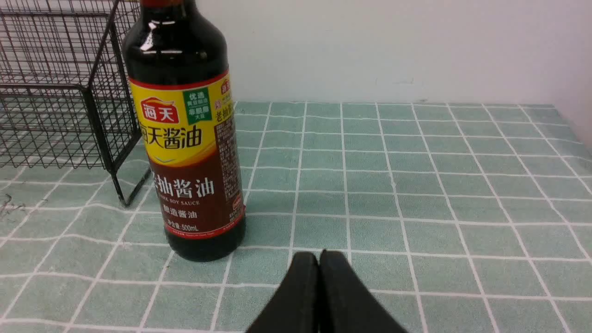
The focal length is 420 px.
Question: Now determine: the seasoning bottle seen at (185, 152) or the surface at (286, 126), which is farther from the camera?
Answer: My answer is the surface at (286, 126).

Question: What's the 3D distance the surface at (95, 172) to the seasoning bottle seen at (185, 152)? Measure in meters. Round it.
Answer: Estimated: 0.21m.

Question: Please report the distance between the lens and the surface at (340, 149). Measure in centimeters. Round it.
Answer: The depth is 47cm.

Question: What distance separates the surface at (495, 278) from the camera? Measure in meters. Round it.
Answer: Roughly 0.32m from the viewpoint.

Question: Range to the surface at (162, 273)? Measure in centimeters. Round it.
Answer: About 32cm from the camera.

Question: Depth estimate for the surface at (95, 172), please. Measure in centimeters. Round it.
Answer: Roughly 42cm from the viewpoint.

